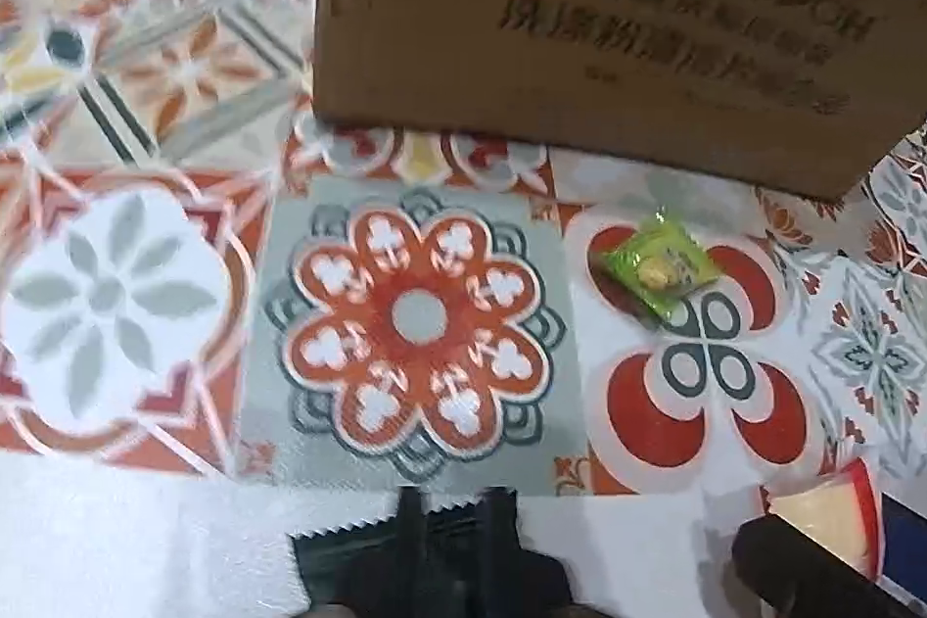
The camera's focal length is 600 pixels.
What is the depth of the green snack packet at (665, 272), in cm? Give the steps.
True size ≈ 2.5 cm
Opposite edges: (633, 235), (686, 295)
Apparent size = √((686 - 633)² + (295 - 235)²) = 80 px
Depth = focal length × true size / apparent size = 600 × 2.5 / 80 = 18.8 cm
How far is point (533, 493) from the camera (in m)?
0.152
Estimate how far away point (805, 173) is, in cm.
21.6
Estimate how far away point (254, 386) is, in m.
0.150
